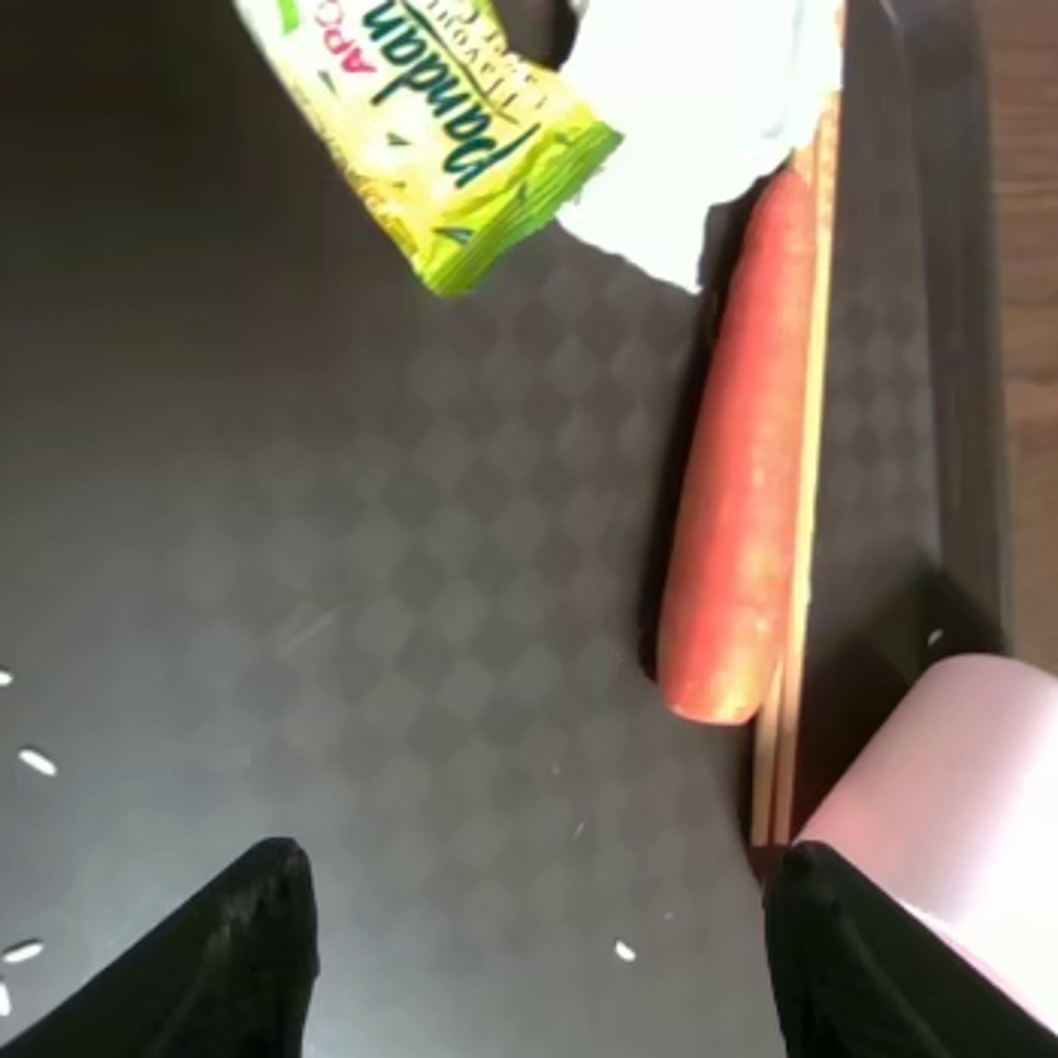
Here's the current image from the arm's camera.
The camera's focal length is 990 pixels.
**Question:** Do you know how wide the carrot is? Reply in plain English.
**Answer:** Approximately 0.027 m.

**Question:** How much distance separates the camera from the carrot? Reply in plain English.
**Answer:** Its depth is about 0.232 m.

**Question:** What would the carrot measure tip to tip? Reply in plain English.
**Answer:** Somewhere around 0.137 m.

